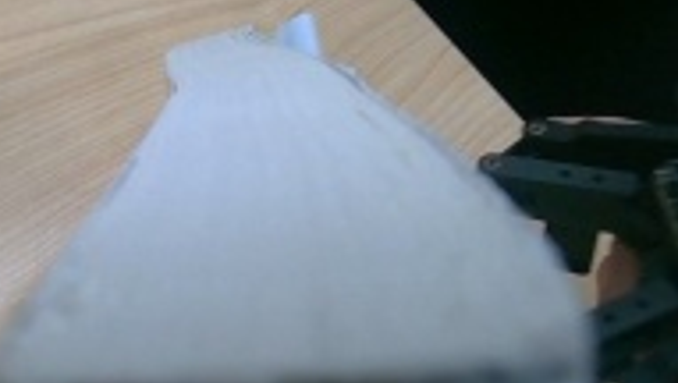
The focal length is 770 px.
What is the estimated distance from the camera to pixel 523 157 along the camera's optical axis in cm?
28.2

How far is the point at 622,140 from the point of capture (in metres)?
0.275

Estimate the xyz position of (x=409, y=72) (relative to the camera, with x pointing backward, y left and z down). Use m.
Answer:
(-0.411, -0.033, -0.059)

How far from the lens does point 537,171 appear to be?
272 mm

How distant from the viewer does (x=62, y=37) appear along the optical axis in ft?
0.903

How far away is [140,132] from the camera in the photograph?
0.274 metres

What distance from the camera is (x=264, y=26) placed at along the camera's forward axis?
1.168 feet

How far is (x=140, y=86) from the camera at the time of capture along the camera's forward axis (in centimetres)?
28.6

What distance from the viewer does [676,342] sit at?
0.740 ft

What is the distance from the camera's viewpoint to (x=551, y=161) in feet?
0.922
